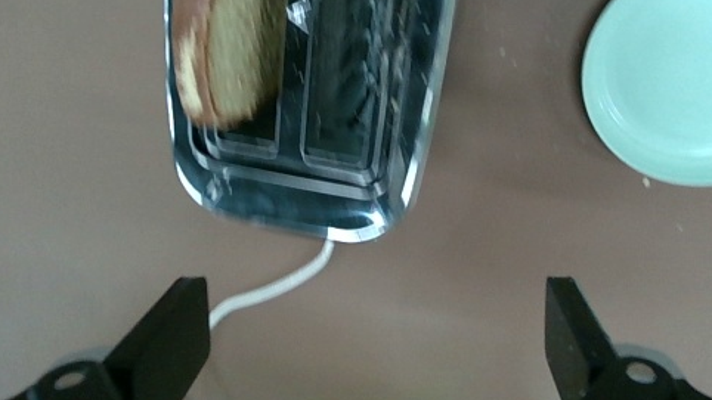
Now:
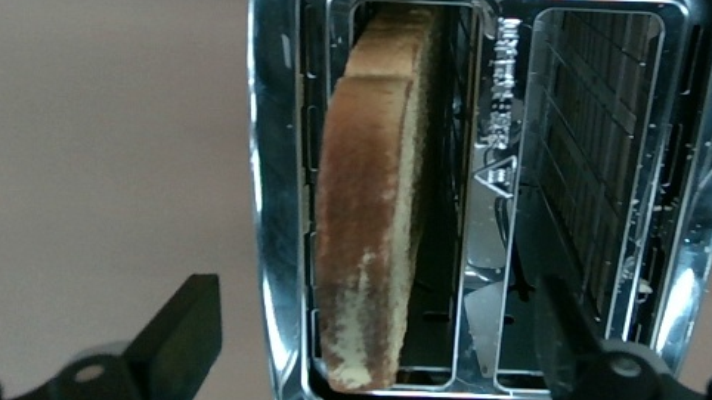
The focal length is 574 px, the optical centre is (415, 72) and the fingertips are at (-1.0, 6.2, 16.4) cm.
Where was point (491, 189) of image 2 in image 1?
[295, 23]
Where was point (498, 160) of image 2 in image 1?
[296, 0]
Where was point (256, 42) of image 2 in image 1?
out of view
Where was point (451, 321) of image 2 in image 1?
[276, 108]
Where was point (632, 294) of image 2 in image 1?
[383, 104]
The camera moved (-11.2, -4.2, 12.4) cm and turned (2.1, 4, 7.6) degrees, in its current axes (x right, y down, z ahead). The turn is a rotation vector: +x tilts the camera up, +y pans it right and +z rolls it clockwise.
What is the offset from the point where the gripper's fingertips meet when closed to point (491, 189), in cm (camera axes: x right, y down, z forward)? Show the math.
Match in image 1: (295, 23)
Lens distortion: small
Without the rotation = (295, 23) rotated by (-2.1, -4, -7.6) degrees = (249, 63)
Shift in x = 249 - 491 = -242 px
Pixels from centre = 249 - 415 = -166 px
Depth = (focal length * move right - pixels from centre * move ahead) / shift = (574 * (-11.2) - (-166) * 12.4) / (-242) = (-6428.8 - (-2058.4)) / (-242) = -4370.4 / (-242) = 18.1 cm
Right of the camera = (x - centre x) * depth / focal length = (491 - 415) * 18.1 / 574 = 2.4 cm
Down from the camera = (y - centre y) * depth / focal length = (189 - 72) * 18.1 / 574 = 3.7 cm
From the fingertips = (right, down, depth) - fingertips = (2.4, 3.7, 18.1) - (-1.0, 6.2, 16.4) = (3.4, -2.5, 1.7) cm
Would the fingertips close on that exact spot? no
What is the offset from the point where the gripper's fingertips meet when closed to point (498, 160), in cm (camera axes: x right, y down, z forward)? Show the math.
Match in image 1: (296, 0)
Lens distortion: small
Without the rotation = (296, 0) rotated by (-2.1, -4, -7.6) degrees = (247, 39)
Shift in x = 247 - 498 = -251 px
Pixels from centre = 247 - 415 = -168 px
Depth = (focal length * move right - pixels from centre * move ahead) / shift = (574 * (-11.2) - (-168) * 12.4) / (-251) = (-6428.8 - (-2083.2)) / (-251) = -4345.6 / (-251) = 17.3 cm
Right of the camera = (x - centre x) * depth / focal length = (498 - 415) * 17.3 / 574 = 2.5 cm
Down from the camera = (y - centre y) * depth / focal length = (160 - 72) * 17.3 / 574 = 2.7 cm
From the fingertips = (right, down, depth) - fingertips = (2.5, 2.7, 17.3) - (-1.0, 6.2, 16.4) = (3.5, -3.5, 0.9) cm
Would the fingertips close on that exact spot? no
